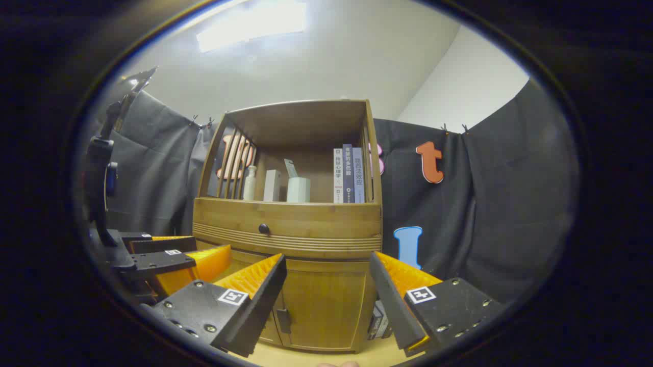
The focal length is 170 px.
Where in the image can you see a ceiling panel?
(252, 23)

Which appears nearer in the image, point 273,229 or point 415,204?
point 273,229

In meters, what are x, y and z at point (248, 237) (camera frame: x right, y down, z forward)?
(-0.193, 0.139, 0.352)

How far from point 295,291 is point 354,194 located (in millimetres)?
403

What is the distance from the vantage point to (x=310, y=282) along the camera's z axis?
32.2 centimetres

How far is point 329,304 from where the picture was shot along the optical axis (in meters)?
0.307

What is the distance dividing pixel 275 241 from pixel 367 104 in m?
0.578

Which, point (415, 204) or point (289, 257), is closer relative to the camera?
point (289, 257)

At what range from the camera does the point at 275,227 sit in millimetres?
358

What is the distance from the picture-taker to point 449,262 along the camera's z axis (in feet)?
2.116

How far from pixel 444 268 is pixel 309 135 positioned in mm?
1108

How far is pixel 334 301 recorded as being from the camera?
0.308 meters

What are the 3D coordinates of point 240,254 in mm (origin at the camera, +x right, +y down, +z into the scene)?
(-219, 191, 341)

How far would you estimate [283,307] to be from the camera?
304 millimetres

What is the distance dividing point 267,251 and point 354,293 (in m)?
0.238

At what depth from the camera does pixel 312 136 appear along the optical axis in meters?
0.764

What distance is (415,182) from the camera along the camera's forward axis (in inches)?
32.10
